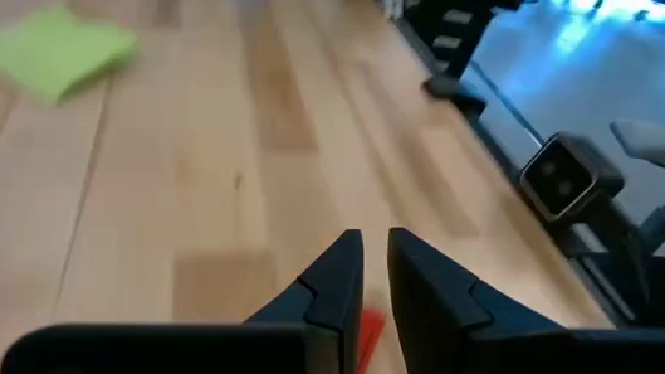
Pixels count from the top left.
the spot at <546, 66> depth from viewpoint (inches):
106
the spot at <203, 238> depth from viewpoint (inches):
8
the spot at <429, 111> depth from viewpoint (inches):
14
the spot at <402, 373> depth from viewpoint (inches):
7
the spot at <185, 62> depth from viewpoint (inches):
12
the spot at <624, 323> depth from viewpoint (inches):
9
